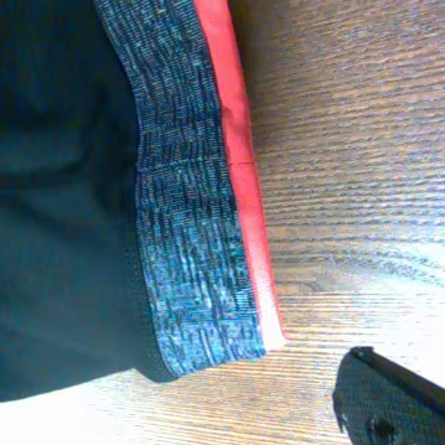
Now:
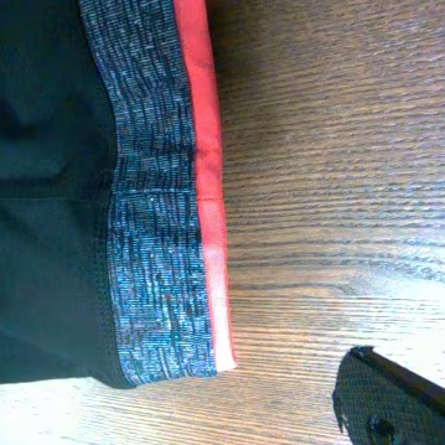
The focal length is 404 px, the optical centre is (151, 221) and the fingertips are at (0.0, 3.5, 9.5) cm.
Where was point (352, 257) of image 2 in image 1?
[318, 254]
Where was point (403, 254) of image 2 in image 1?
[366, 250]
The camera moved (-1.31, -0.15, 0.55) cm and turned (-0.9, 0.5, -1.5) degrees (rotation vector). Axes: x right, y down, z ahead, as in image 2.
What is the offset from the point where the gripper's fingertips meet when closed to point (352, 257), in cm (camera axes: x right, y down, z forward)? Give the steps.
Match in image 1: (318, 254)
Lens distortion: small
With the camera's turn undone = (318, 254) rotated by (0.9, -0.5, 1.5) degrees = (313, 252)
Disparity in x = 313 - 352 = -39 px
Pixels from centre = 313 - 151 = 162 px
Depth = (focal length * move right - pixels from centre * move ahead) / disparity = (404 * (-1.31) - 162 * 0.55) / (-39) = (-529.24 - 89.1) / (-39) = -618.34 / (-39) = 15.9 cm
Right of the camera = (x - centre x) * depth / focal length = (352 - 151) * 15.9 / 404 = 7.9 cm
Down from the camera = (y - centre y) * depth / focal length = (257 - 221) * 15.9 / 404 = 1.4 cm
Offset = (right, down, depth) - fingertips = (7.9, 1.4, 15.9) - (0.0, 3.5, 9.5) = (7.9, -2.1, 6.4) cm
Between the fingers? no
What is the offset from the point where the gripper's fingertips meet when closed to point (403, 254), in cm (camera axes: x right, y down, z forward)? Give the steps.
Match in image 1: (366, 250)
Lens distortion: small
With the camera's turn undone = (366, 250) rotated by (0.9, -0.5, 1.5) degrees = (361, 249)
Disparity in x = 361 - 403 = -42 px
Pixels from centre = 361 - 151 = 210 px
Depth = (focal length * move right - pixels from centre * move ahead) / disparity = (404 * (-1.31) - 210 * 0.55) / (-42) = (-529.24 - 115.5) / (-42) = -644.74 / (-42) = 15.4 cm
Right of the camera = (x - centre x) * depth / focal length = (403 - 151) * 15.4 / 404 = 9.6 cm
Down from the camera = (y - centre y) * depth / focal length = (254 - 221) * 15.4 / 404 = 1.3 cm
Offset = (right, down, depth) - fingertips = (9.6, 1.3, 15.4) - (0.0, 3.5, 9.5) = (9.6, -2.2, 5.9) cm
Between the fingers? no
